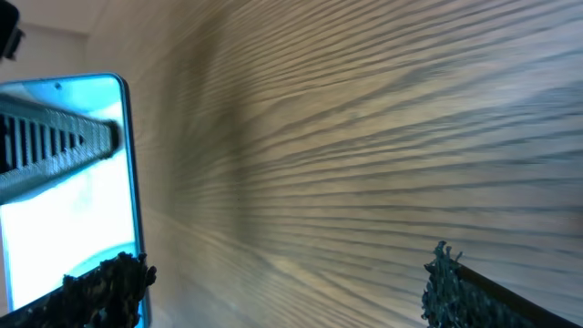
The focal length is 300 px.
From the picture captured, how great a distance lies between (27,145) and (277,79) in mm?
154

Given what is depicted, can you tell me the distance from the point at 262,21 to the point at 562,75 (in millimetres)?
184

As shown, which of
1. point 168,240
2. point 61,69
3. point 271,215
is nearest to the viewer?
point 271,215

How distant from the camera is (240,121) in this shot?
0.257 metres

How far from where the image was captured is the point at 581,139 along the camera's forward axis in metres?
0.103

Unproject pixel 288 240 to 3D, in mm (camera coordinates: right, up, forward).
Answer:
(0, -59, 224)

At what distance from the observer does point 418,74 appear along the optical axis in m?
0.142

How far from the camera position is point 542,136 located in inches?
4.33

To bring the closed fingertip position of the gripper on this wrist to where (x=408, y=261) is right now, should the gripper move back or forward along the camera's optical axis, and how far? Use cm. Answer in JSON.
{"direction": "forward", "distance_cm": 5.9}

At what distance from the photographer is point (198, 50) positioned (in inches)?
12.00

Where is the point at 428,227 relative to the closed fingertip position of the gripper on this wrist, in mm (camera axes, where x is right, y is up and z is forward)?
(69, 3, 50)

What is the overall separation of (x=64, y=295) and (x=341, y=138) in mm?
147

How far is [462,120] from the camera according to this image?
0.425ft

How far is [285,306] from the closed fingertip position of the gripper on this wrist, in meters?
0.161

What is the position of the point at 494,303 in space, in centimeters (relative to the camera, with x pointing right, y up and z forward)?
(4.6, -3.2, 6.6)

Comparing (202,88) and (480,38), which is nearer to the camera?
(480,38)

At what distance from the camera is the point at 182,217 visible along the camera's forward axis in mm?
372

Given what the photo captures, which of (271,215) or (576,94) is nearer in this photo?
(576,94)

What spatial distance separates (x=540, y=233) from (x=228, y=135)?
0.229 metres

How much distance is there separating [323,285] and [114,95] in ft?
0.588

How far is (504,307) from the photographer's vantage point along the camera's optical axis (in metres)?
0.063

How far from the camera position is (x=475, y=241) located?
0.130 m

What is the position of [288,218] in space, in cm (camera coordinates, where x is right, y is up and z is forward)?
(0.0, -4.2, 22.2)

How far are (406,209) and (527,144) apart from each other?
0.059 meters

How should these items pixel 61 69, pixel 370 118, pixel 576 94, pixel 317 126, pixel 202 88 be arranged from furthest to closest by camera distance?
pixel 61 69, pixel 202 88, pixel 317 126, pixel 370 118, pixel 576 94

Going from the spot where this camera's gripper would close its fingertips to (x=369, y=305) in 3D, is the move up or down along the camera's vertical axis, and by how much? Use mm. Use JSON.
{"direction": "down", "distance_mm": 50}

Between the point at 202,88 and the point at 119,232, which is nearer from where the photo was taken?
the point at 119,232
